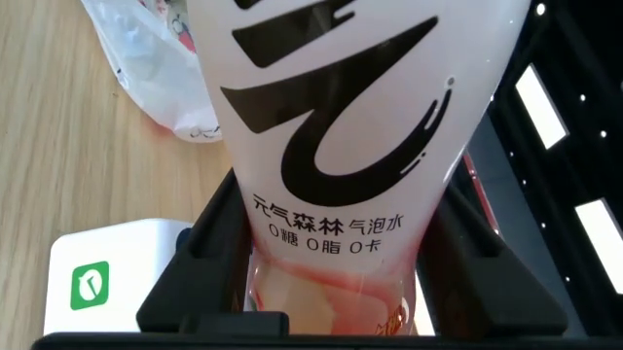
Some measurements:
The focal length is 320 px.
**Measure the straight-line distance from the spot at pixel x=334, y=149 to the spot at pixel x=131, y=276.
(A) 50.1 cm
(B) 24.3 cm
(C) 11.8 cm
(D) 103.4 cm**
(C) 11.8 cm

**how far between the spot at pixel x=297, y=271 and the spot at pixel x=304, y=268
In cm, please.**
0.3 cm

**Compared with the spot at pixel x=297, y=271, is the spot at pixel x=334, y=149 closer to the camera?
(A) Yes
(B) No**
(A) Yes

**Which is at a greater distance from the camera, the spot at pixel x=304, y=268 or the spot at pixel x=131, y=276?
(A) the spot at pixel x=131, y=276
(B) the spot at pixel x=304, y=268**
(A) the spot at pixel x=131, y=276

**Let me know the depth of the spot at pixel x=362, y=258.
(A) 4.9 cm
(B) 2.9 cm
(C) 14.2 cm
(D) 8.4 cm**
(D) 8.4 cm

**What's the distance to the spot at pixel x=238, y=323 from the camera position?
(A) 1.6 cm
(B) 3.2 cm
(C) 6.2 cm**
(C) 6.2 cm

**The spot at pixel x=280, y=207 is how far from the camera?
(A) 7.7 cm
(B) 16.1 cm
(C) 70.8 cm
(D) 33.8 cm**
(A) 7.7 cm

